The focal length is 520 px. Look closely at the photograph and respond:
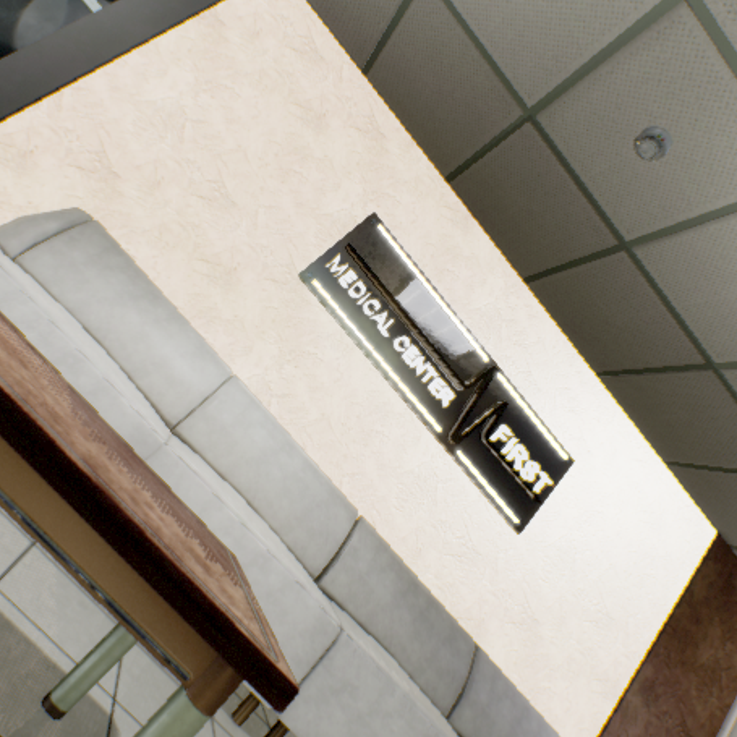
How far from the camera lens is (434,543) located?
372 centimetres

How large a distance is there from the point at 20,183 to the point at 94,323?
1.01m

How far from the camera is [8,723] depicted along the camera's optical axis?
1160 mm

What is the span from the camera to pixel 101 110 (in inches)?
121

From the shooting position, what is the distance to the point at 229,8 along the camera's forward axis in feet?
11.2

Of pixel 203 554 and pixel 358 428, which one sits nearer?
pixel 203 554

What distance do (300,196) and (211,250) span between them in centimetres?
73

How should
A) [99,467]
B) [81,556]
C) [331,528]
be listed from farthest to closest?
[331,528], [99,467], [81,556]

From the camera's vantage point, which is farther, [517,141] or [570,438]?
[570,438]

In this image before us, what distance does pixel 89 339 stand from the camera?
2375mm

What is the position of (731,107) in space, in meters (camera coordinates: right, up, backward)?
(1.63, 1.18, -2.30)

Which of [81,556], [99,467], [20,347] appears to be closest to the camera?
[81,556]

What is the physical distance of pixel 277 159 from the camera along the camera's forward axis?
348cm

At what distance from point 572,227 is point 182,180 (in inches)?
101

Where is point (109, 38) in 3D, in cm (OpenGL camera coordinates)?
(-163, 208, -309)

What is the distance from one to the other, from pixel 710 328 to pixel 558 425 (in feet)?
4.34

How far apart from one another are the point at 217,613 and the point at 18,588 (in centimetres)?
123

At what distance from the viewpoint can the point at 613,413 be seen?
14.4ft

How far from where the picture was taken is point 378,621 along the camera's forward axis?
3210 mm

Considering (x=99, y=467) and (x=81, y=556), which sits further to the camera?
(x=99, y=467)

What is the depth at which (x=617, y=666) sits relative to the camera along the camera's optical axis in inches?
166

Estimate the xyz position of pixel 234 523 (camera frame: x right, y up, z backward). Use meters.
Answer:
(-0.60, -0.69, -2.35)

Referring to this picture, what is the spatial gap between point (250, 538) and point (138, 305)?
1445mm
